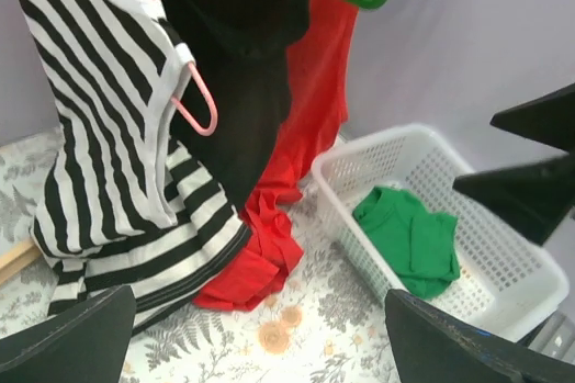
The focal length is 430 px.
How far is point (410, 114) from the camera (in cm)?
73.7
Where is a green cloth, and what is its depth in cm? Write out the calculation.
Position in the image: (414, 238)
Opposite edges: (382, 187), (451, 280)
Span in pixels = sqrt((451 - 382)**2 + (280 - 187)**2) = 116 px
Real span ~ 18.1 cm
Distance from the camera = focal length * real span / span in pixels = 430 * 18.1 / 116 = 67.1 cm
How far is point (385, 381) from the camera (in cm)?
58.3
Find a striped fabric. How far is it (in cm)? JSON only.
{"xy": [133, 213], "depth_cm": 40.4}
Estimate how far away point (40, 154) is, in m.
0.641
